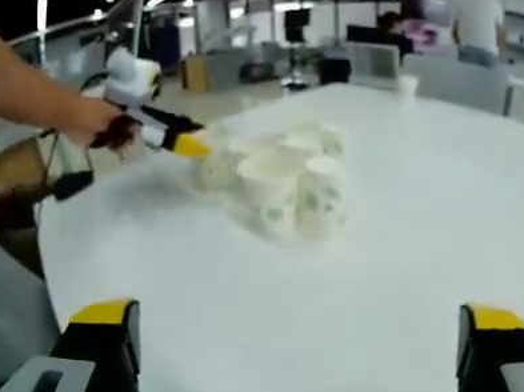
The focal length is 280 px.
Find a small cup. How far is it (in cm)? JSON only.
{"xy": [322, 194], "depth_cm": 30.4}
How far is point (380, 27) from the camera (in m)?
2.15
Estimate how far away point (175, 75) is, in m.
4.94
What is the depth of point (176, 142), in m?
0.36
